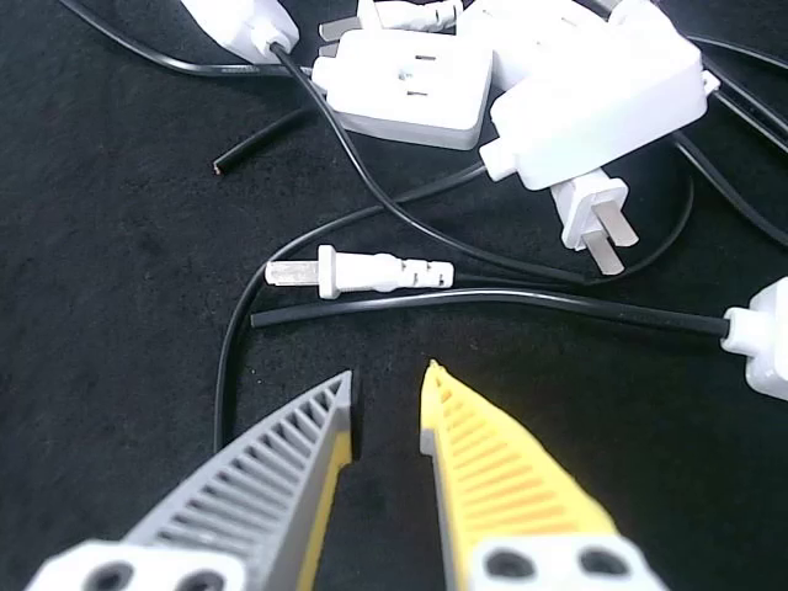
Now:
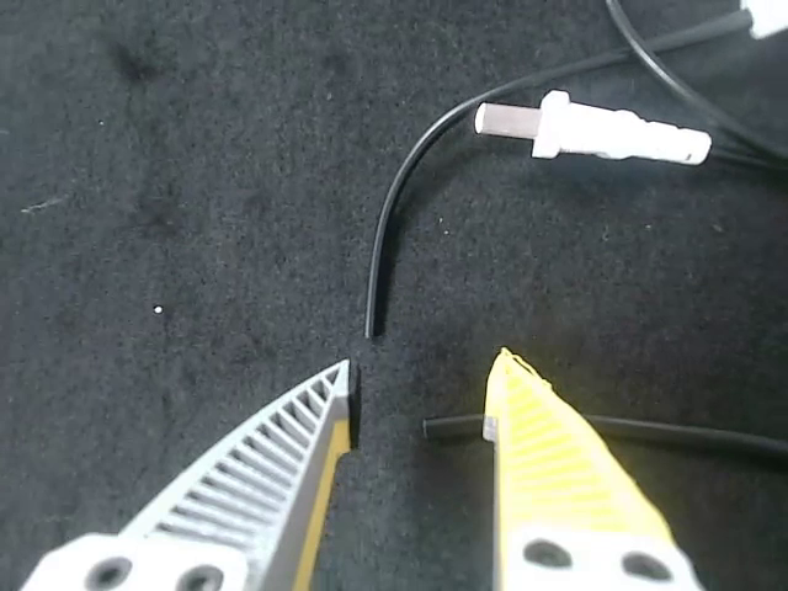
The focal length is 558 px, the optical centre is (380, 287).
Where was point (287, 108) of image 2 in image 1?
[110, 289]
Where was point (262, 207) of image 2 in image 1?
[91, 383]
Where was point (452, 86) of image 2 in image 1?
[254, 255]
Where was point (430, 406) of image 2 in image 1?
hidden
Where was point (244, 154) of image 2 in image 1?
[71, 336]
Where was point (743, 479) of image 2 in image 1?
hidden
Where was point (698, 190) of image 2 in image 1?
[455, 315]
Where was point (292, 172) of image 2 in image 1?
[117, 347]
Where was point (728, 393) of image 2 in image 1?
hidden
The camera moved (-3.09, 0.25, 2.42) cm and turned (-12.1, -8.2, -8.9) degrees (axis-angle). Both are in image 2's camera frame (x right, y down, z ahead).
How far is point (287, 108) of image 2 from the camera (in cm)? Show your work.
Match in image 1: (110, 289)
Lens distortion: small
With the camera's turn undone = (110, 289) rotated by (12.1, 8.2, 8.9) degrees = (208, 138)
Disparity in x = 208 - 287 = -79 px
Pixels from centre = 208 - 380 = -172 px
Depth = (focal length * move right - pixels from centre * move ahead) / disparity = (558 * (-3.09) - (-172) * 2.42) / (-79) = (-1724.22 - (-416.24)) / (-79) = -1307.98 / (-79) = 16.6 cm
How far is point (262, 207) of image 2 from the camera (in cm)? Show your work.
Match in image 1: (91, 383)
Lens distortion: small
With the camera's turn undone = (91, 383) rotated by (12.1, 8.2, 8.9) degrees = (186, 226)
Disparity in x = 186 - 262 = -76 px
Pixels from centre = 186 - 380 = -194 px
Depth = (focal length * move right - pixels from centre * move ahead) / disparity = (558 * (-3.09) - (-194) * 2.42) / (-76) = (-1724.22 - (-469.48)) / (-76) = -1254.74 / (-76) = 16.5 cm
